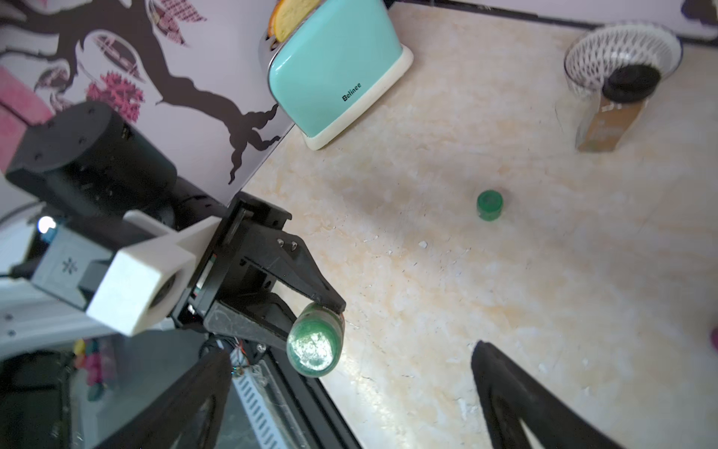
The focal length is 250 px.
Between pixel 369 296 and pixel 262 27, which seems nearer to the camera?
pixel 369 296

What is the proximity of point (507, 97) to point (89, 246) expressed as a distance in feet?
1.814

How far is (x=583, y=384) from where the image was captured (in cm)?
28.2

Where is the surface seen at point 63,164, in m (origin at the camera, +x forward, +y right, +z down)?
(0.144, -0.164, -0.027)

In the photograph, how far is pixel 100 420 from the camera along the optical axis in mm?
543

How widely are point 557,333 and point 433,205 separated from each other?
0.222 meters

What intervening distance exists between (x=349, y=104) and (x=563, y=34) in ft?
1.297

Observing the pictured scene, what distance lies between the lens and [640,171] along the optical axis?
0.330 metres

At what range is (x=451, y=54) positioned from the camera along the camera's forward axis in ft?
1.729

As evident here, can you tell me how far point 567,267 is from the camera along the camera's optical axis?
0.324 metres

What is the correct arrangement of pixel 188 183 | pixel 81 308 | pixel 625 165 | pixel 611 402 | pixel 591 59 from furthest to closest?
pixel 591 59
pixel 625 165
pixel 611 402
pixel 188 183
pixel 81 308

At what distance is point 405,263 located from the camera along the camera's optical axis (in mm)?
408

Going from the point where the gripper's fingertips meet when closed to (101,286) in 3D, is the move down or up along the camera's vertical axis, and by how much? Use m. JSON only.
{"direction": "up", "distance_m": 0.025}

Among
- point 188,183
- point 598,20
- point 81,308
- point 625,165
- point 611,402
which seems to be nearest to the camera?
point 81,308

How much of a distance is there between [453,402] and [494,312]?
0.120 m

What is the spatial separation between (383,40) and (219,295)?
47.9 cm

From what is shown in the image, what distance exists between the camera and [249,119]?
648 millimetres

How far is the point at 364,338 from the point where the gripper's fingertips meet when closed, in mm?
324

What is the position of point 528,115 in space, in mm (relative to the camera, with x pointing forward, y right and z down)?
(417, 297, -156)

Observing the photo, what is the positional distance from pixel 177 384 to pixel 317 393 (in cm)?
38.1

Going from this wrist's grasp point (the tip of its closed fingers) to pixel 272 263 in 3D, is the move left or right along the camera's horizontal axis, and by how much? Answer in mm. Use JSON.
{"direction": "left", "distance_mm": 52}

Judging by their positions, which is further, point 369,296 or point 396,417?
point 369,296

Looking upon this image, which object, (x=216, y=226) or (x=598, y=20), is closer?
(x=216, y=226)

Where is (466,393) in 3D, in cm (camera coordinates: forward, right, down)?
(31.9, 14.8, 21.0)

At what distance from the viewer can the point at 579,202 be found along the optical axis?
0.345 meters

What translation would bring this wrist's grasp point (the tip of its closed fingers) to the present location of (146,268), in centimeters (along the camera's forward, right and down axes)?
(0.5, -8.2, -3.1)

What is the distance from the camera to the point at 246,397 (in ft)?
1.419
